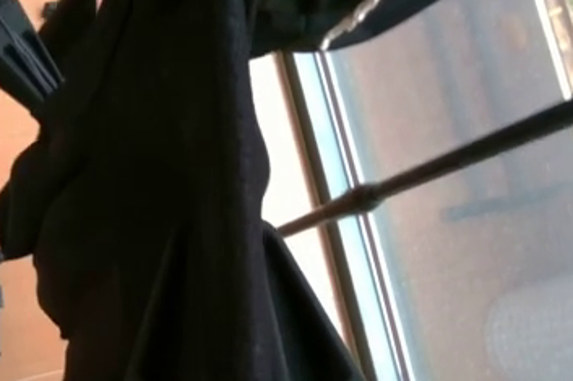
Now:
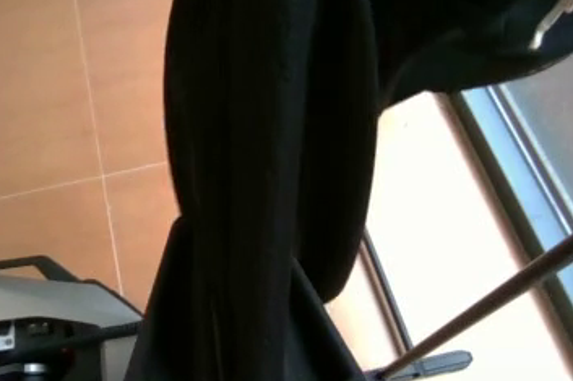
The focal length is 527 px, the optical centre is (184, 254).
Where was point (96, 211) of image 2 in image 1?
out of view
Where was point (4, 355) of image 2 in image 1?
out of view
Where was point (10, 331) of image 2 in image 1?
out of view
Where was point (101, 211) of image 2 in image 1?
out of view
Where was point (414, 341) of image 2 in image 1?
hidden
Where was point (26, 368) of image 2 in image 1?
out of view
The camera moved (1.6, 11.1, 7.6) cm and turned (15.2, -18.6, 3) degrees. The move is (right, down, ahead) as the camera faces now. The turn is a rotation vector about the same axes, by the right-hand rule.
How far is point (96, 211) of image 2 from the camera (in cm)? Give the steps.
Same point in image 1: out of view, so can't triangulate
Estimated depth ≈ 131.7 cm
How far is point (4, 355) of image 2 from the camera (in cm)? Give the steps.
Same point in image 1: out of view, so can't triangulate
Estimated depth ≈ 97.8 cm
